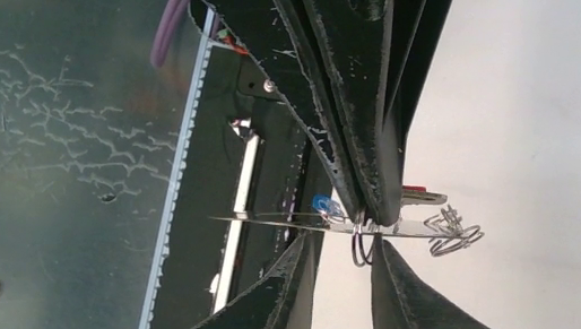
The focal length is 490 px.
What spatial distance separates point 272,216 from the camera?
0.499m

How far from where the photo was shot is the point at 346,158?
13.3 centimetres

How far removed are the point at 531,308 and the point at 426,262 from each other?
117 mm

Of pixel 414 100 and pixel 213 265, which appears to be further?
pixel 213 265

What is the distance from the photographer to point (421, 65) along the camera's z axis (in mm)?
148

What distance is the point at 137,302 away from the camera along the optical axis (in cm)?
49.3

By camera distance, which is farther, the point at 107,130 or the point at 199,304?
the point at 107,130

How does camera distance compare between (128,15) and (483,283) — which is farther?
(128,15)

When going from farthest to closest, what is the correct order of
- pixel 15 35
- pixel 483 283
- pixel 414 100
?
pixel 15 35 → pixel 483 283 → pixel 414 100

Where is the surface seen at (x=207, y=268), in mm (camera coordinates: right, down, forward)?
(-81, 104, 494)

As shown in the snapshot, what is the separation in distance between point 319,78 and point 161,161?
422 millimetres

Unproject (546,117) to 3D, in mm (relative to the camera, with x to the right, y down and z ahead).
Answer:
(272, -51, 493)

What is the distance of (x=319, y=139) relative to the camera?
12.9 cm

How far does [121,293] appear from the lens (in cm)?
49.6

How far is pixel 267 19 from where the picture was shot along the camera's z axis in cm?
10.7

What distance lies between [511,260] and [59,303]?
0.454 metres

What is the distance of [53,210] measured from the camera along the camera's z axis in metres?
0.515

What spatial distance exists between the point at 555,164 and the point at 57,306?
1.724ft

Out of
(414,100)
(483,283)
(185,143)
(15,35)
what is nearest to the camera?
(414,100)

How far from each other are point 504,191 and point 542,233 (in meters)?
0.058

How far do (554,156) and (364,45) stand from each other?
0.463 meters

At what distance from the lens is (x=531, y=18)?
1.676 ft

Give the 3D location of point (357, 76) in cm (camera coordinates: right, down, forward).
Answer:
(1.5, -2.0, 11.0)
